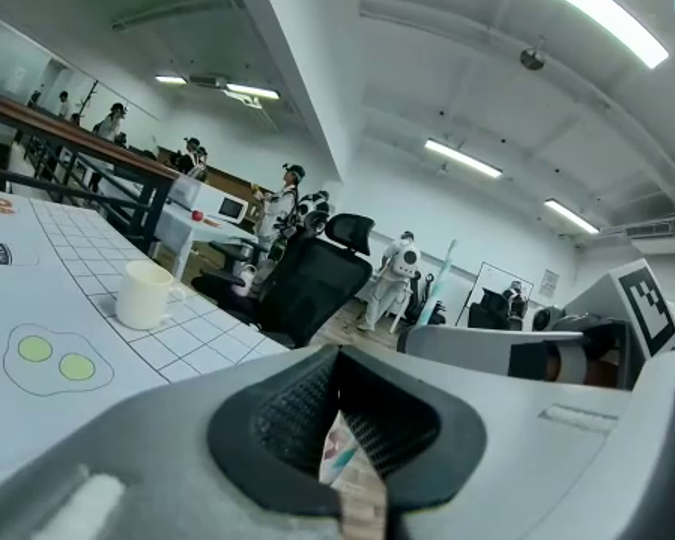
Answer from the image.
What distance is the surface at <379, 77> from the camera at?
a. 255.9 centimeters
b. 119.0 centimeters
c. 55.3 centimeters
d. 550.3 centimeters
a.
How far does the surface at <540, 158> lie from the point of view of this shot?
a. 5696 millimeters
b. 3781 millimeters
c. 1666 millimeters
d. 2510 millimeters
d.
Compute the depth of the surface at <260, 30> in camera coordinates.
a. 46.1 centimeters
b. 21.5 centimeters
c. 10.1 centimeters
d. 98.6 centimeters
d.
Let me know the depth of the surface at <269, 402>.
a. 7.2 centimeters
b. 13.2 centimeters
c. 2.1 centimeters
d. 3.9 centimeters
a.
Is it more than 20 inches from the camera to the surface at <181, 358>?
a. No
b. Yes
a.
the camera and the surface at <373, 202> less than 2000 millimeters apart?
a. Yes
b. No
b.
